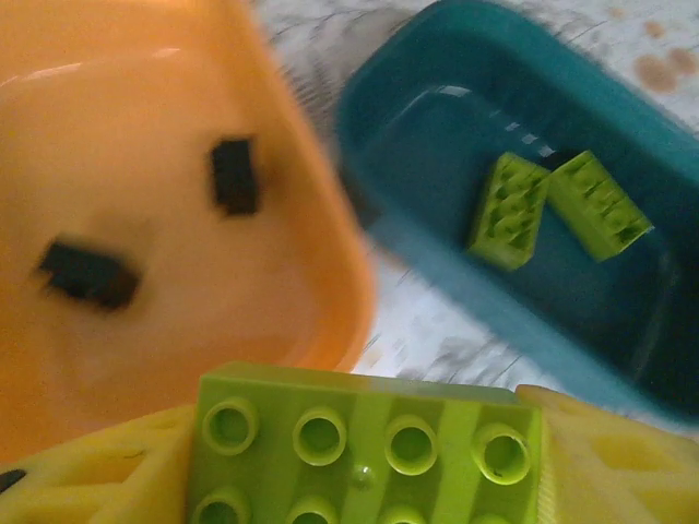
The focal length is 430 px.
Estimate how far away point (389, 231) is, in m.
0.210
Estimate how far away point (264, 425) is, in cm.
7.2
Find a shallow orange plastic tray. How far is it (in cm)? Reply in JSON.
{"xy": [122, 92], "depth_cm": 24.9}
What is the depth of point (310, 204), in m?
0.201
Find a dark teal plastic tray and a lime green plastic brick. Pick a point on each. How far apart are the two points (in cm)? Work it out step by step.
Dark teal plastic tray: at (472, 84), depth: about 29.0 cm
Lime green plastic brick: at (595, 207), depth: about 26.7 cm
Difference in the image plane: about 11.3 cm
Depth difference = 29.0 - 26.7 = 2.3 cm
Distance = sqrt(difference in the image plane^2 + depth difference^2) = sqrt(11.3^2 + 2.3^2) = 11.5 cm
